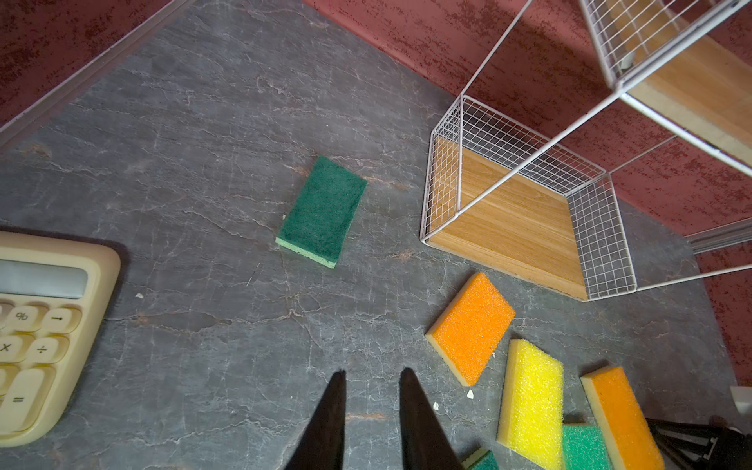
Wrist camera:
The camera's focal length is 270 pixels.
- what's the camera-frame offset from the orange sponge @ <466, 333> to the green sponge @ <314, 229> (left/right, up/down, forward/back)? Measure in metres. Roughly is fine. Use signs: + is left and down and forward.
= (0.17, -0.11, -0.02)
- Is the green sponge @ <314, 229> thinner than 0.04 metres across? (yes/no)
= No.
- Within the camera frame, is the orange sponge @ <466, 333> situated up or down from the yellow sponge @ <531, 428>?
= up
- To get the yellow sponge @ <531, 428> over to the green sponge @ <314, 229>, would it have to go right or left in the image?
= left
